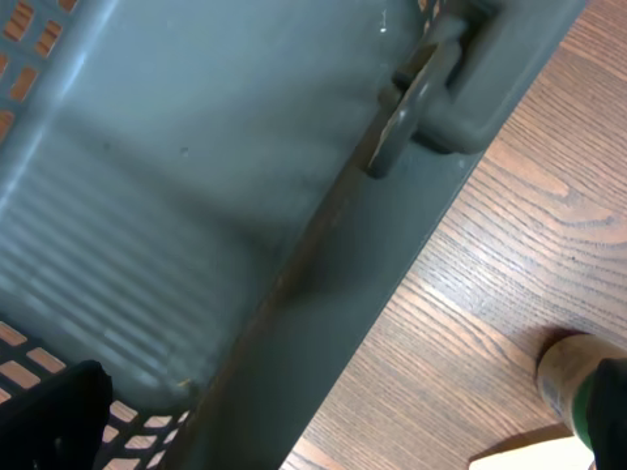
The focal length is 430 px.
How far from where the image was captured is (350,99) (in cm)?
30.3

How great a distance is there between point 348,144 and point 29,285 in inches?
10.66

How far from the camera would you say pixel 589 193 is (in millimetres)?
309

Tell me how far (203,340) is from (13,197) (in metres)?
0.183

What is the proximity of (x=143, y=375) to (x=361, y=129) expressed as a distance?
25.0 cm

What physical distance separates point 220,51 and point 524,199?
0.829 feet

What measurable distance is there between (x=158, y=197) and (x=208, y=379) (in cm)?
14.3

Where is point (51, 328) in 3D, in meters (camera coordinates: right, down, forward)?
(-0.204, 0.073, 0.339)

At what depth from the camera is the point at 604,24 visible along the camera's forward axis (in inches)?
11.94

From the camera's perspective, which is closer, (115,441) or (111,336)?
(115,441)

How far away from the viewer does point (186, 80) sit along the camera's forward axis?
0.317 metres

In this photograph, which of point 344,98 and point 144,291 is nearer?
point 344,98

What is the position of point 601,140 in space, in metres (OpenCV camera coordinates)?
(0.217, -0.071, 0.307)

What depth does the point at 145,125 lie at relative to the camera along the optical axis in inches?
12.72

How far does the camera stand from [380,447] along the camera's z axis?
13.39 inches

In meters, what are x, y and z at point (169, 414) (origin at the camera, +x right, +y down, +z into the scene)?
(-0.110, 0.137, 0.327)

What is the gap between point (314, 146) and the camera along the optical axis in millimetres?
309

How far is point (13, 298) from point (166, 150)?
0.169m

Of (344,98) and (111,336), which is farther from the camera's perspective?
(111,336)

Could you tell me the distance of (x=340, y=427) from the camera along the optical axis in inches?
13.55

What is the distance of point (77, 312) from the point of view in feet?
1.108
